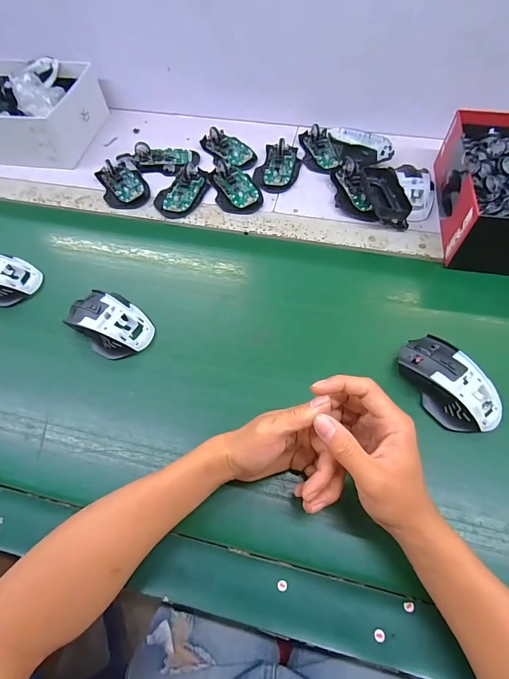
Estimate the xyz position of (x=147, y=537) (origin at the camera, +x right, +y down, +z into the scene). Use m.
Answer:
(-0.093, 0.173, 0.303)

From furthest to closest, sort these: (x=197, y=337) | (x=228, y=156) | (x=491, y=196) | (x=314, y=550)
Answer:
1. (x=228, y=156)
2. (x=491, y=196)
3. (x=197, y=337)
4. (x=314, y=550)

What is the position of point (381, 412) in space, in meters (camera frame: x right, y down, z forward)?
(0.099, 0.057, 0.271)

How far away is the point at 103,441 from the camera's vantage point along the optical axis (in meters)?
0.38

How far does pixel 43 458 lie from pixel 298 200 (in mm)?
497

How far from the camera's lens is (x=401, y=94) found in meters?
0.78

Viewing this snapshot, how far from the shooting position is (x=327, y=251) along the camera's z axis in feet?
1.65

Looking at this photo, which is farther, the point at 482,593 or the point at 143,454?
the point at 143,454

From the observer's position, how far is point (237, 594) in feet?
1.04

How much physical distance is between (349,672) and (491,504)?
0.860 feet

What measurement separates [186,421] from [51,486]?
0.15 meters

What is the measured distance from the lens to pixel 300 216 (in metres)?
0.54

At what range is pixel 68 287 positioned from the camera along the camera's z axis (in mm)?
482

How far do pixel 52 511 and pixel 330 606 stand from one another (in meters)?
0.28

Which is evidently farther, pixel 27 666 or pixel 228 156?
pixel 228 156

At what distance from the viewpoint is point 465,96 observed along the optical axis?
0.74 m

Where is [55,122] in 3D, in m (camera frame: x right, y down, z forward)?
(-0.329, -0.359, 0.572)

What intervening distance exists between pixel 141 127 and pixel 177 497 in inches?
27.00

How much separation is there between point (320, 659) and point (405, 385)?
0.34 metres

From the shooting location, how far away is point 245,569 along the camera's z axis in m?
0.32

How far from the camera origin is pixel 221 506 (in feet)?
1.10

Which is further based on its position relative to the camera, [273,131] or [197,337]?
[273,131]

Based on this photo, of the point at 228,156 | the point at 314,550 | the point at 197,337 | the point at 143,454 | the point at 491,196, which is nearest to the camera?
the point at 314,550
